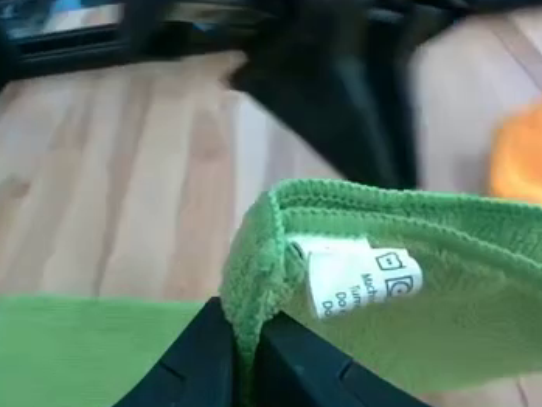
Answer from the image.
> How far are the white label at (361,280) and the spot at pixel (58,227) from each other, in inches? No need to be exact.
~13 in
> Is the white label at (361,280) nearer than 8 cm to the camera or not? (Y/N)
N
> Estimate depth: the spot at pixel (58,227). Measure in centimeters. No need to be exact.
~37 cm
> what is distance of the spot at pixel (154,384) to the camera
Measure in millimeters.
~65 mm
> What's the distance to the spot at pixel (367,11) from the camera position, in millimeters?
~194 mm
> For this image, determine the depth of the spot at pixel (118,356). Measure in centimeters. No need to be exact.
~28 cm
